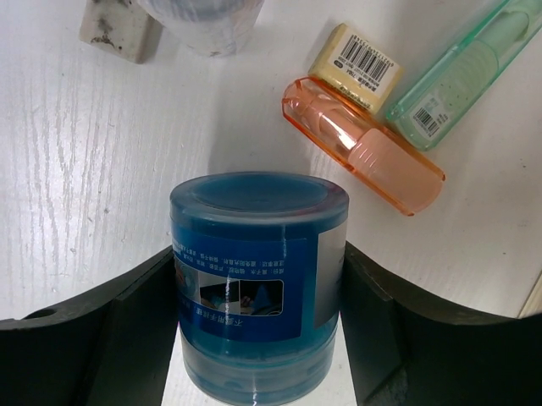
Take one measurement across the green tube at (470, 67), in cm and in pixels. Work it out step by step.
Physical size ~ 2.4 cm
Endpoints: (451, 48), (489, 86)
Size in the image = sqrt((489 - 451)**2 + (86 - 48)**2) = 54 px
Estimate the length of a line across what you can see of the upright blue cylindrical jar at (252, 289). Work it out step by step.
Physical size ~ 5.3 cm
Endpoints: (178, 289), (339, 289)
Size in the image = 339 - 178 = 161 px
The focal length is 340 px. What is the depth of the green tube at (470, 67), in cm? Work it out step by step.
Depth = focal length * physical size / size in the image = 340 * 2.4 / 54 = 15.1 cm
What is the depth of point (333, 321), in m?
0.116
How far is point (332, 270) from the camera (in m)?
0.108
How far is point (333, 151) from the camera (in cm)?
14.6
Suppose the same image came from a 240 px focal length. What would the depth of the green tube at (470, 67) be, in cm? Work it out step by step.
Depth = focal length * physical size / size in the image = 240 * 2.4 / 54 = 10.7 cm
